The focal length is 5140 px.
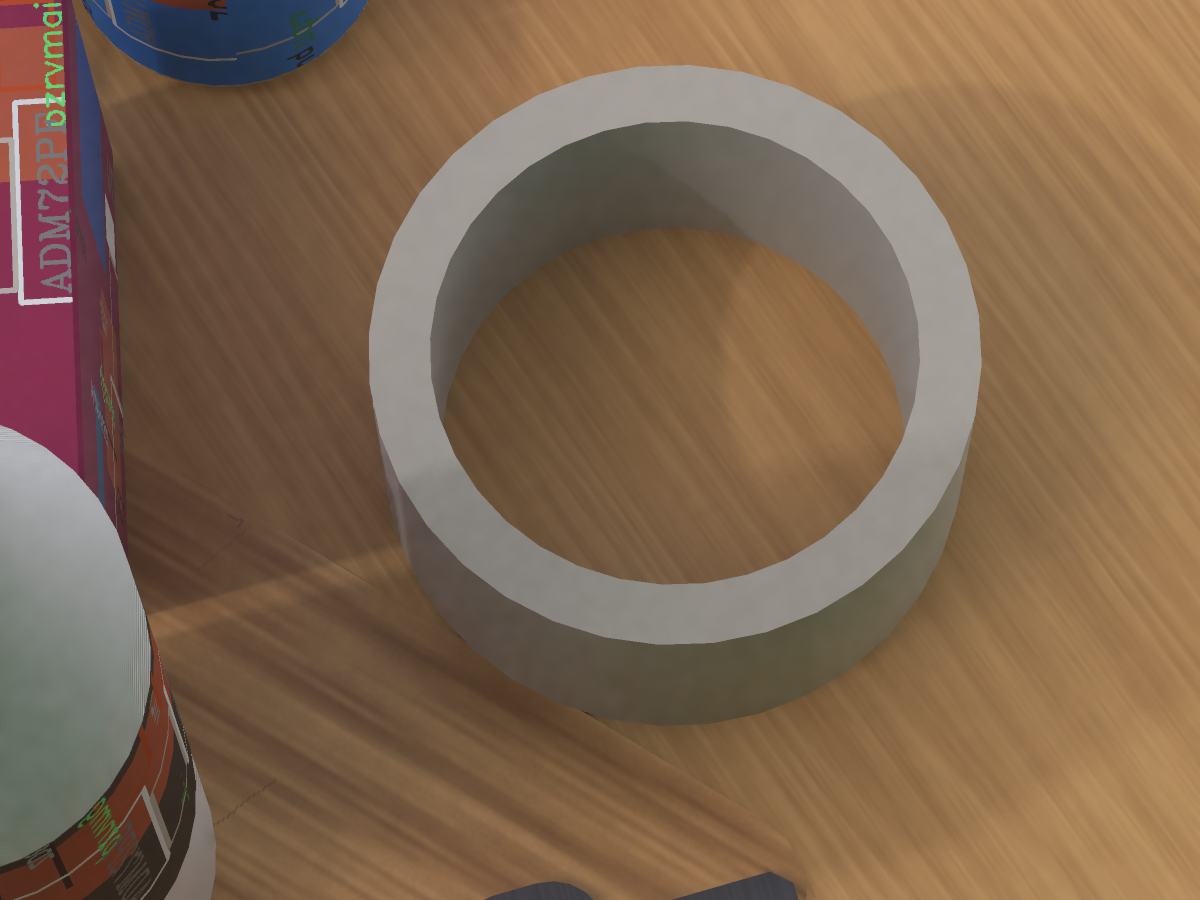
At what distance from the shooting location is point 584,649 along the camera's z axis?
0.793 m

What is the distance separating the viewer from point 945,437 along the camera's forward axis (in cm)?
79.2

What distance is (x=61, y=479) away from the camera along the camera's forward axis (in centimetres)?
68.8

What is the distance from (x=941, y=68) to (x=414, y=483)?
0.132 m

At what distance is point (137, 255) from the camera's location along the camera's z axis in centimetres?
85.4

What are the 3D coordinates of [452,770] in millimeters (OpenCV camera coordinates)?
(-24, 51, 826)

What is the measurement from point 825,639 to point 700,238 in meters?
0.085

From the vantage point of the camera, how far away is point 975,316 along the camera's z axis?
2.618 feet

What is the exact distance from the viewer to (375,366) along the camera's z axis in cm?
79.6

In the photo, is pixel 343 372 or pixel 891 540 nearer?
pixel 891 540

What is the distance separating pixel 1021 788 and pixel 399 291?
0.129m

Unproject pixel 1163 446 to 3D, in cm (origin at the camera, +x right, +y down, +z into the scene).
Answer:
(9.2, -0.1, 84.2)

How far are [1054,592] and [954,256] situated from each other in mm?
66

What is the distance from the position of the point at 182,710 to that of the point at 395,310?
7.9 cm

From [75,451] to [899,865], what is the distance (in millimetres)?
153

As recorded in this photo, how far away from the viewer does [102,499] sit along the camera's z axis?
794mm

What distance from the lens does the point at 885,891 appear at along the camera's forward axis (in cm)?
82.0

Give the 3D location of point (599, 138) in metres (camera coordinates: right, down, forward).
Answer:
(0.000, -0.049, 0.810)

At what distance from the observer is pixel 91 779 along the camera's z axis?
27.42 inches
